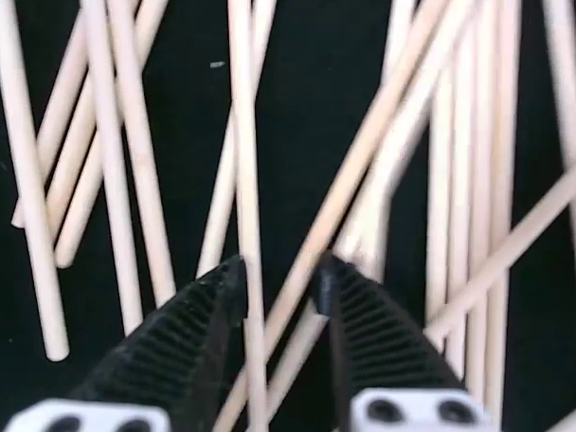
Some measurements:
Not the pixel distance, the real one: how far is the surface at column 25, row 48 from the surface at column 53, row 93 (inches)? Around 0.6 in
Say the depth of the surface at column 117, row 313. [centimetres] Around 13.7 cm
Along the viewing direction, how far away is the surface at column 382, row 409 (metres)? Around 0.078 m
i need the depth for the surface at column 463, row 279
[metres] Around 0.134 m
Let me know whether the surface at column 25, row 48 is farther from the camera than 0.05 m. Yes
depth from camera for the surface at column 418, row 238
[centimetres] Around 13.2 cm
